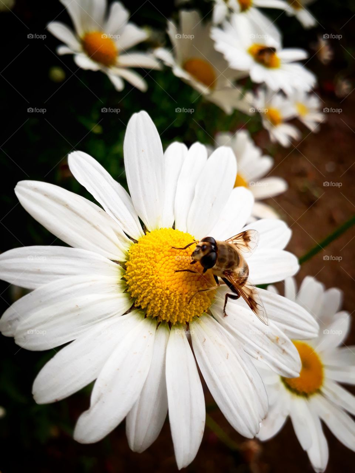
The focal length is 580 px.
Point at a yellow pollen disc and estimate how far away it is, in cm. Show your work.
Location: (165, 278)
Opposite edges: (143, 236), (192, 318)
Apparent span = sqrt((192 - 143)^2 + (318 - 236)^2) = 96 px
Actual span ≈ 1.9 cm
Depth = focal length * actual span / apparent span = 580 * 1.9 / 96 = 11.5 cm
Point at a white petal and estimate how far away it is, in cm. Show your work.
Location: (184, 398)
Opposite edges: (179, 324), (189, 463)
Apparent span = sqrt((189 - 179)^2 + (463 - 324)^2) = 139 px
Actual span ≈ 2.5 cm
Depth = focal length * actual span / apparent span = 580 * 2.5 / 139 = 10.4 cm
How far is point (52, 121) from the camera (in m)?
0.148
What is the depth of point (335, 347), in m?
0.148
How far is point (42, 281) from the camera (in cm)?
10.2
